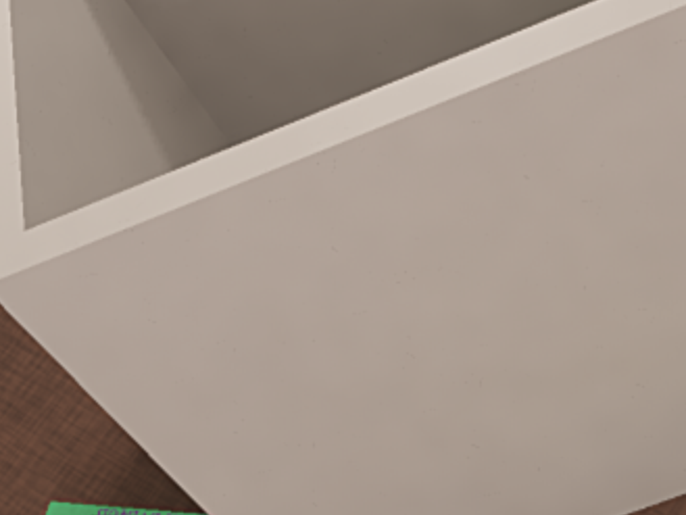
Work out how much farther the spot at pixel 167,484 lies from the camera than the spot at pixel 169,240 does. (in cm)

22.8

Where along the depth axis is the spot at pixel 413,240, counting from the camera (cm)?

55.6

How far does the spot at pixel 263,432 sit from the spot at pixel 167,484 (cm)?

16.5

